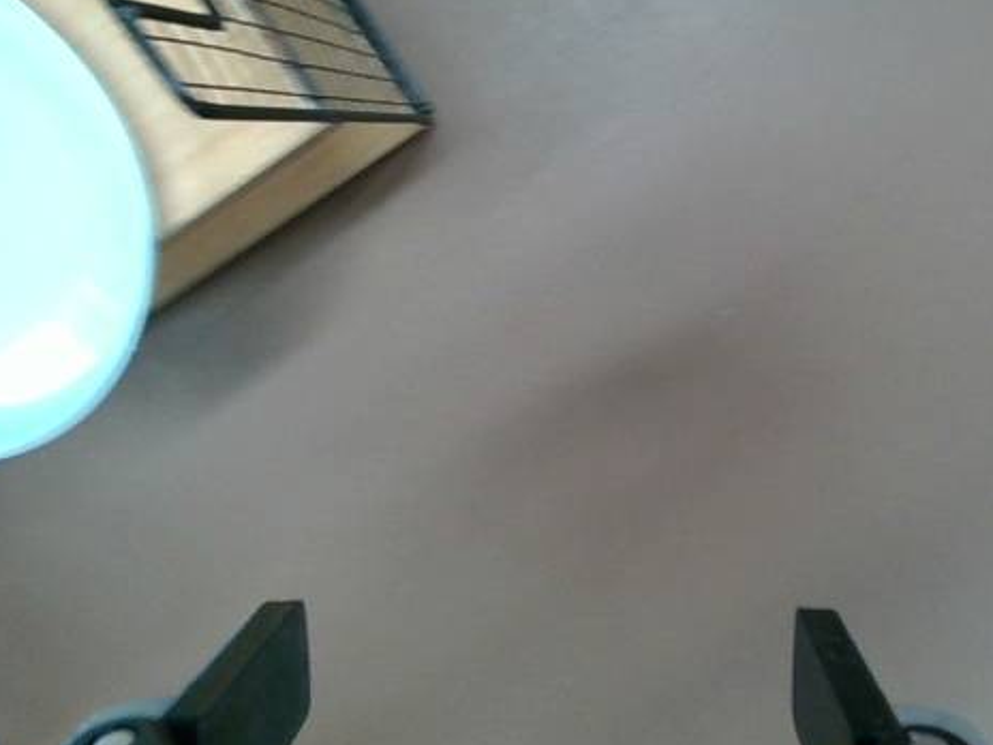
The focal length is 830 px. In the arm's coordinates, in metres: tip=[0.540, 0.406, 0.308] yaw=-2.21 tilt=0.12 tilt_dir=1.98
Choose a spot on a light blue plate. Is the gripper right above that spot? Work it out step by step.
Light blue plate: pixel (39, 230)
Going straight down, the gripper lands at: (622, 305)
Offset right in the image: about -0.209 m
Offset up in the image: about 0.064 m
Image right, in the arm's axes = (cos(yaw), sin(yaw)) = (cos(-2.21), sin(-2.21)) = (-0.597, -0.803)
Image up, in the arm's axes = (-sin(yaw), cos(yaw)) = (0.803, -0.597)
Move = offset right * image right + offset up * image up = -0.209 * (-0.597, -0.803) + 0.064 * (0.803, -0.597) = (0.176, 0.130) m
New position = tip + move = (0.540, 0.406) + (0.176, 0.130) = (0.716, 0.536) m
Length of the move = sqrt(0.176^2 + 0.130^2) = 0.219 m
Lined up (within 0.02 m)? 0.219 >= 0.02, so no
